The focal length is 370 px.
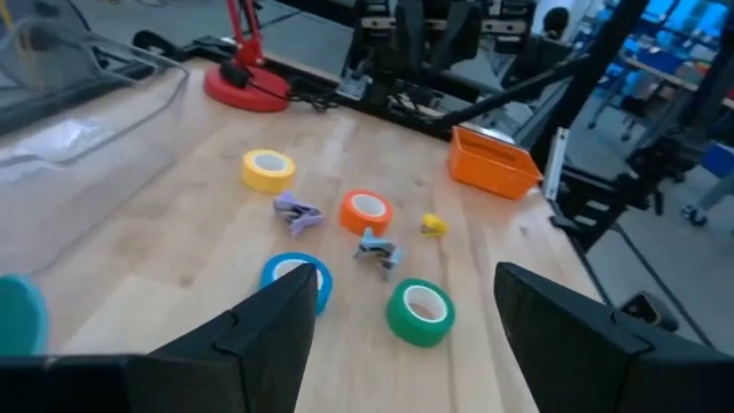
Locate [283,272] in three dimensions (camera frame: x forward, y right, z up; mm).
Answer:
(326, -76, -55)

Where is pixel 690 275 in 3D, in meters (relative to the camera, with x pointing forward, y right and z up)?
(2.514, 2.197, -0.450)

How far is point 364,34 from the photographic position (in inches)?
17.14

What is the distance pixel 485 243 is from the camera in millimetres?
509

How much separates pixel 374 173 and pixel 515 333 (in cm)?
48.8

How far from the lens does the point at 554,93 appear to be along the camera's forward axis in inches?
29.37

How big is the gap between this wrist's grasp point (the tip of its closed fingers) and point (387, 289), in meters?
0.279

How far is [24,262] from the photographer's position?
0.282 m

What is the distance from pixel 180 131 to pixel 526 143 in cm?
66.7

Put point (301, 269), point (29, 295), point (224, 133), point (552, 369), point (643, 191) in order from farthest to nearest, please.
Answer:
1. point (643, 191)
2. point (224, 133)
3. point (29, 295)
4. point (301, 269)
5. point (552, 369)

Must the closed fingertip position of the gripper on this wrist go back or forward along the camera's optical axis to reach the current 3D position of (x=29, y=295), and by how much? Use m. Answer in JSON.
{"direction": "forward", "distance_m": 0.035}

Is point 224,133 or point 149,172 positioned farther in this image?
point 224,133

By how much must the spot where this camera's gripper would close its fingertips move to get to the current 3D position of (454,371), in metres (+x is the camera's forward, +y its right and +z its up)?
(0.216, 0.064, -0.123)

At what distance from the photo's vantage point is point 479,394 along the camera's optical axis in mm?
315

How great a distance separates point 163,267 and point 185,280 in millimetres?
23

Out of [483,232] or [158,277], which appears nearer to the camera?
[158,277]

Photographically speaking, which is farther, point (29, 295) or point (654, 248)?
point (654, 248)

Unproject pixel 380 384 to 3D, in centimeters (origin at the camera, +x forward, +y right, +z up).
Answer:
(29.4, 0.8, -13.9)

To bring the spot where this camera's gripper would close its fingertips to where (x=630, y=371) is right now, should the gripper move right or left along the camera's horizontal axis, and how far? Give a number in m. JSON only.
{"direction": "right", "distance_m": 0.031}

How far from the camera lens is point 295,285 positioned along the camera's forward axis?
0.089 meters

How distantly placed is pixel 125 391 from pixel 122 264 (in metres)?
0.328

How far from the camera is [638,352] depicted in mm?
57

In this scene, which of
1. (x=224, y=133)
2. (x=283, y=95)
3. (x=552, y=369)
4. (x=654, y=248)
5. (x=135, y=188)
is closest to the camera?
(x=552, y=369)

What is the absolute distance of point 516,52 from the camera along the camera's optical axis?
0.394 meters

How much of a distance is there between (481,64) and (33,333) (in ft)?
4.294

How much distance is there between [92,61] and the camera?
0.513 meters

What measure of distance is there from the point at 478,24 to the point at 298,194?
0.275 metres
